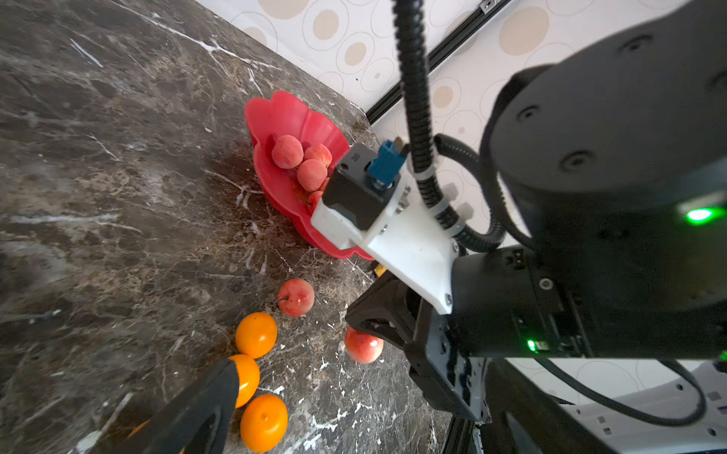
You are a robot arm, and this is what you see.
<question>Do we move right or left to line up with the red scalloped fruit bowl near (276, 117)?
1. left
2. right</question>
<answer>1.</answer>
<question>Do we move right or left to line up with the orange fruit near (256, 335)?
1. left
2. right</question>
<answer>1.</answer>
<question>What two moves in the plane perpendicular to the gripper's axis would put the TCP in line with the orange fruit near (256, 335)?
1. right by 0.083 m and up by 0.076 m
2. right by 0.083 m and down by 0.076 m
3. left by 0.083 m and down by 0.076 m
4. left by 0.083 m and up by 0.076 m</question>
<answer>3.</answer>
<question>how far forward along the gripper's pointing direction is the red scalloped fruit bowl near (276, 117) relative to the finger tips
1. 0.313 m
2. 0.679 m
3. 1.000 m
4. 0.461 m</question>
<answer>1.</answer>
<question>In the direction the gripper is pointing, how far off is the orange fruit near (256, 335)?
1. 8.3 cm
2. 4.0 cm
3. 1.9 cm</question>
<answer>1.</answer>
